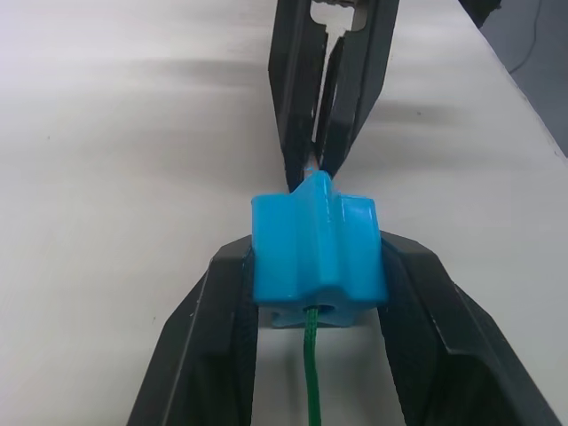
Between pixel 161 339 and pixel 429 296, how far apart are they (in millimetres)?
50

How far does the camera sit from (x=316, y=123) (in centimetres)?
11.2

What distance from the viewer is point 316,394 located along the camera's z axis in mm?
80

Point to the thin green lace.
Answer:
(312, 373)

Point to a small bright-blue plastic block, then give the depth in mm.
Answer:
[318, 261], 74 mm

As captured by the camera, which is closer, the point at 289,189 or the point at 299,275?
the point at 299,275

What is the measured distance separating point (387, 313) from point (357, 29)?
3.24 inches

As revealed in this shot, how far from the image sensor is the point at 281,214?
8.8 centimetres

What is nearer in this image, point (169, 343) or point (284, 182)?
point (169, 343)

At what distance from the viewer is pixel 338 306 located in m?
0.080

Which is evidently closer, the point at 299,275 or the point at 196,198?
the point at 299,275

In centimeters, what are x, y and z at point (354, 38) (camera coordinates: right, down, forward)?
(2.1, -5.0, 10.2)

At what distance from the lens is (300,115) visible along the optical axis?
4.03 inches

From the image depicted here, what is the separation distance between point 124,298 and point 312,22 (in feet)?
0.313

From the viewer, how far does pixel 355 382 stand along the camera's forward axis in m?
0.086

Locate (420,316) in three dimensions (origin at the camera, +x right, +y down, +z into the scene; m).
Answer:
(0.025, 0.019, 0.064)

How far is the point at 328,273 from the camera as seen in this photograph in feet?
0.237

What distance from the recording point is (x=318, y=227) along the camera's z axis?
0.079m
